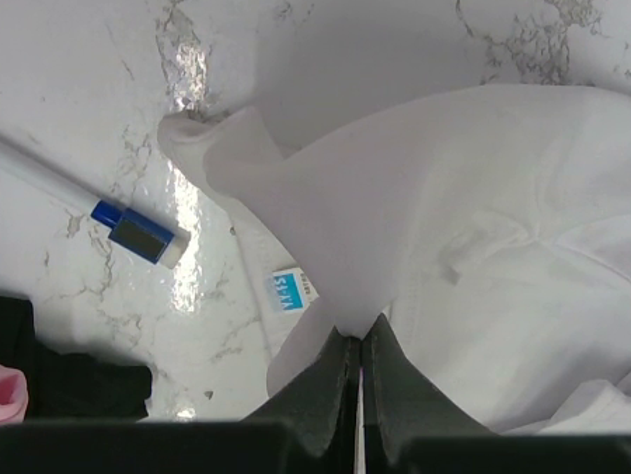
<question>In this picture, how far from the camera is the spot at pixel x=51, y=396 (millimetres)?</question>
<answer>Roughly 261 mm</answer>
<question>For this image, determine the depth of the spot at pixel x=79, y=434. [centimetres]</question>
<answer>Roughly 3.5 cm</answer>
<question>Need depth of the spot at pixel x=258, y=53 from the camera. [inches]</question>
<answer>Roughly 9.0 in</answer>
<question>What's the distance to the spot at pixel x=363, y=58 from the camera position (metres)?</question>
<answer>Roughly 0.230 m</answer>
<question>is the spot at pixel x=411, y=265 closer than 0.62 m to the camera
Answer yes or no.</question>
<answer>Yes</answer>
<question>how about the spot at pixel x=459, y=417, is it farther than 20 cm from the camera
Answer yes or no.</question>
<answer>No</answer>
